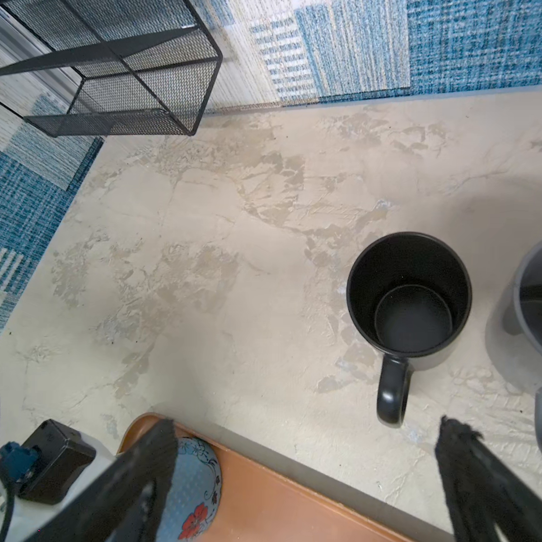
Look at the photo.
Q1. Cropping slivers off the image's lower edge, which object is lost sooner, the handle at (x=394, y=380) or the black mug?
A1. the handle

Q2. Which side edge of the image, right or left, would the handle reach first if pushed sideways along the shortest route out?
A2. right

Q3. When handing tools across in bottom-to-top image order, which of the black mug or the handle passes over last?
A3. the black mug

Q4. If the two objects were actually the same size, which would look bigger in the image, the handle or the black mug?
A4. the handle

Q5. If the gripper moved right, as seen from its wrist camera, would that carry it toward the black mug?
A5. yes

